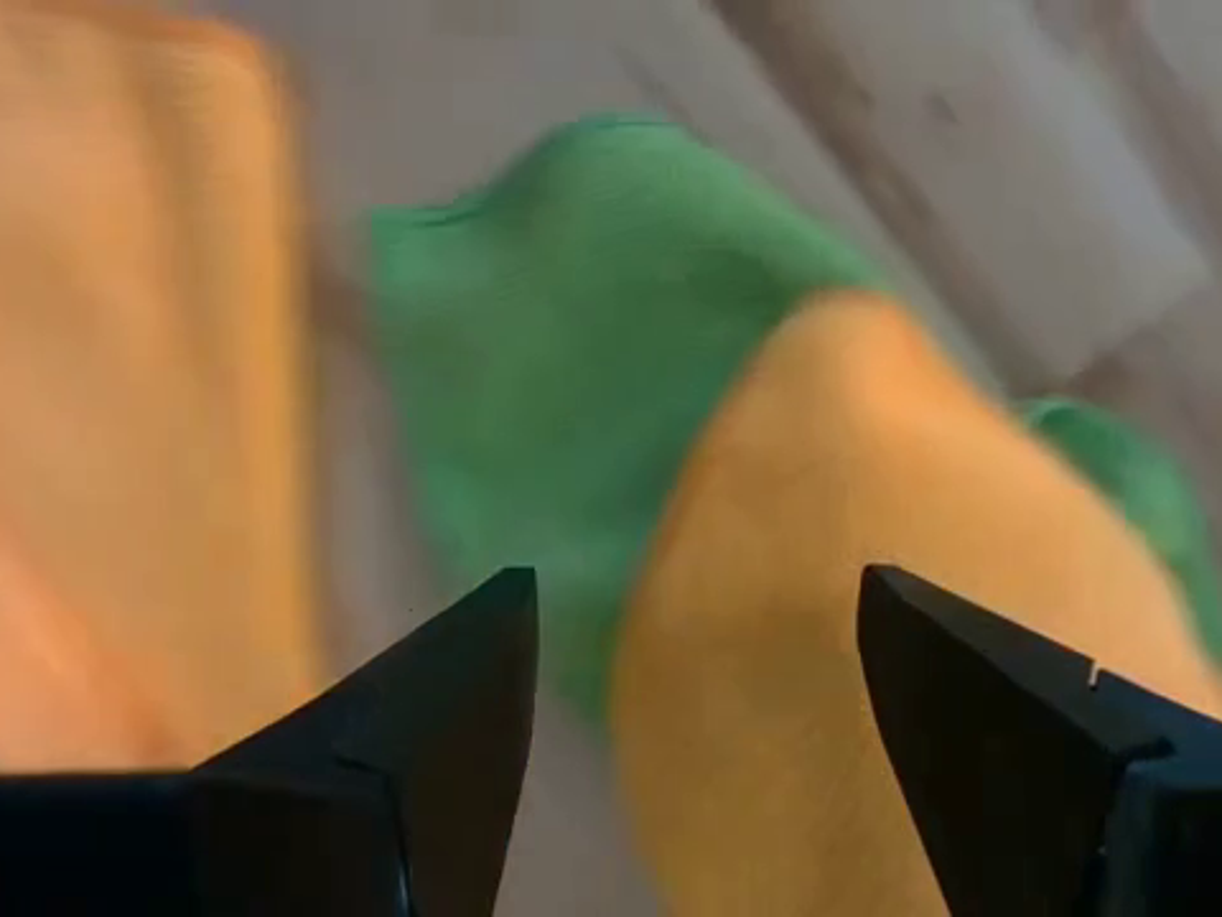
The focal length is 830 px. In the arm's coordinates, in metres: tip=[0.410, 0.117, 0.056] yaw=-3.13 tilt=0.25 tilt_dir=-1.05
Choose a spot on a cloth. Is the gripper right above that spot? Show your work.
Cloth: at (59, 480)
Spot straight below the gripper: (714, 557)
Error right in the image ~ -0.133 m
Error up in the image ~ 0.006 m
Image right, in the arm's axes = (cos(yaw), sin(yaw)) = (cos(-3.13), sin(-3.13)) = (-1.000, -0.012)
Image up, in the arm's axes = (-sin(yaw), cos(yaw)) = (0.012, -1.000)
Move = error right * image right + error up * image up = -0.133 * (-1.000, -0.012) + 0.006 * (0.012, -1.000) = (0.133, -0.004) m
New position = tip + move = (0.410, 0.117) + (0.133, -0.004) = (0.543, 0.113) m
Length of the move = sqrt(0.133**2 + (-0.004)**2) = 0.133 m
Lined up (within 0.02 m)? 0.133 >= 0.02, so no
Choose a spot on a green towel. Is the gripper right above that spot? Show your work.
Green towel: at (584, 291)
Spot straight below the gripper: (714, 557)
Error right in the image ~ -0.025 m
Error up in the image ~ 0.043 m
Image right, in the arm's axes = (cos(yaw), sin(yaw)) = (cos(-3.13), sin(-3.13)) = (-1.000, -0.012)
Image up, in the arm's axes = (-sin(yaw), cos(yaw)) = (0.012, -1.000)
Move = error right * image right + error up * image up = -0.025 * (-1.000, -0.012) + 0.043 * (0.012, -1.000) = (0.026, -0.043) m
New position = tip + move = (0.410, 0.117) + (0.026, -0.043) = (0.436, 0.074) m
Length of the move = sqrt(0.026**2 + (-0.043)**2) = 0.050 m
Lined up (within 0.02 m)? 0.050 >= 0.02, so no
